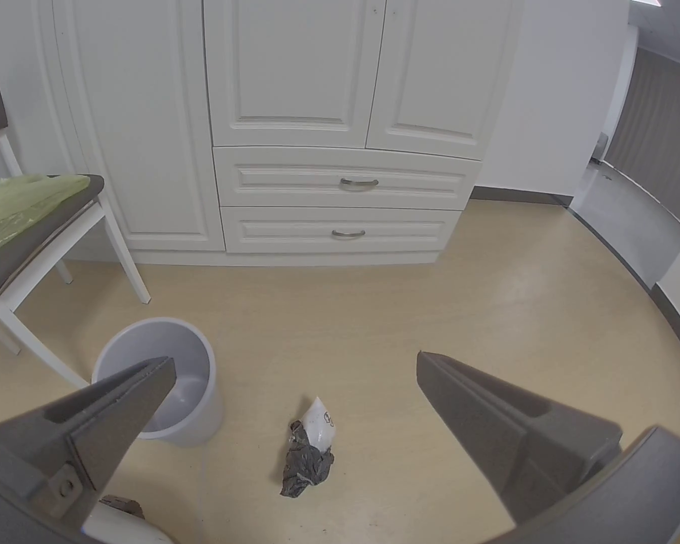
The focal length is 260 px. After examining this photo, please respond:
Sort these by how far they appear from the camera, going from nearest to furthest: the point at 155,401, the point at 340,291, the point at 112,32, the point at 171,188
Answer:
the point at 155,401
the point at 112,32
the point at 171,188
the point at 340,291

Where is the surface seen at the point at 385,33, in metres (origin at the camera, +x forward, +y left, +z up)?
(0.440, -0.127, 0.517)

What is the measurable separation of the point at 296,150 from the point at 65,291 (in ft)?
3.111

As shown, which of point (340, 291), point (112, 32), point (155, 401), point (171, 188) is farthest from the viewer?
point (340, 291)

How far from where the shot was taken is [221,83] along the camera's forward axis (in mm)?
444

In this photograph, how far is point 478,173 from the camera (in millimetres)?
768

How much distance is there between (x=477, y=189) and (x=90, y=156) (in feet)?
6.202

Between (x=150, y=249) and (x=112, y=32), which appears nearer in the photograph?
(x=112, y=32)

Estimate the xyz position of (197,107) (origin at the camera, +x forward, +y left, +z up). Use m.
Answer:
(0.468, 0.322, 0.379)

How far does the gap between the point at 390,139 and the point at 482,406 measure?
2.277ft

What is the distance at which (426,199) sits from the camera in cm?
80.7

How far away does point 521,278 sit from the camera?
1084mm

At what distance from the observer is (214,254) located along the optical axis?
81.3 cm

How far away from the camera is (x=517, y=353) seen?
2.656ft

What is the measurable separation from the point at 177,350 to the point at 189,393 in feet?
0.488

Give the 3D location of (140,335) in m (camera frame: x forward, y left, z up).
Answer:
(0.418, 0.380, -0.139)

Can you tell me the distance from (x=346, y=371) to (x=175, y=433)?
0.454 metres

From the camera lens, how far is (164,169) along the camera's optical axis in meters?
0.556

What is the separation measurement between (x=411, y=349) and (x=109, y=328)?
0.905 metres

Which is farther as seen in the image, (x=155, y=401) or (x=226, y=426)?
(x=226, y=426)

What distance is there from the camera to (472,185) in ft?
2.625

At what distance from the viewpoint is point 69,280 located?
63.8 cm
